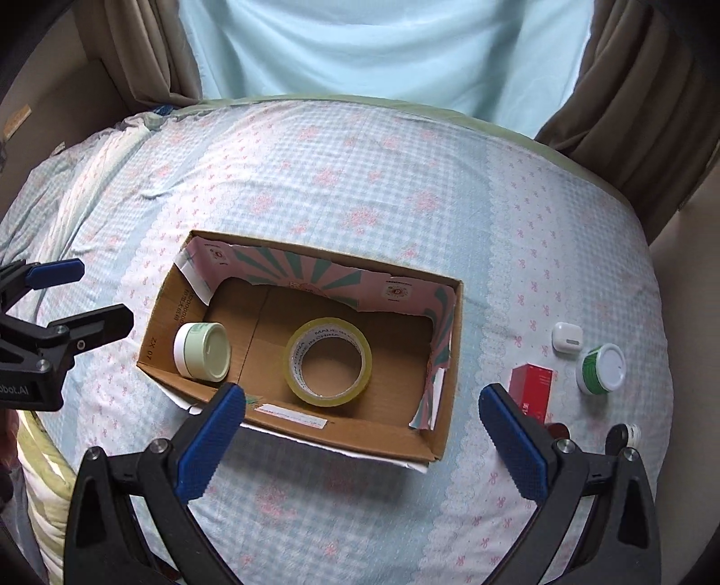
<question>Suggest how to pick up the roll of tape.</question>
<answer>Grip it by its ring wall.</answer>
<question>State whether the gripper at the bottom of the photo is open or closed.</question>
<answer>The gripper is open.</answer>
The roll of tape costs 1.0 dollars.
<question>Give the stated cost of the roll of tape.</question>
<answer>1.0 dollars</answer>
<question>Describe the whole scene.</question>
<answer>An open cardboard box holding a roll of tape and a pale green jar sits on a bed with a patterned cover. Several small items, including a red carton and a white case, lie to the right of the box. Dark gripper fingers with blue pads reach in from the bottom, and curtains hang at the back.</answer>
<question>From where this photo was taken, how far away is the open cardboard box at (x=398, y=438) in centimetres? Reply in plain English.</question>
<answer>23.4 cm, roughly.</answer>
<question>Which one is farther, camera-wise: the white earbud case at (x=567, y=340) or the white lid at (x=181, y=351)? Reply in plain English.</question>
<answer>The farther one is the white earbud case.</answer>
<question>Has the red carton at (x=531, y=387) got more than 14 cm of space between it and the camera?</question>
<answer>Yes.</answer>
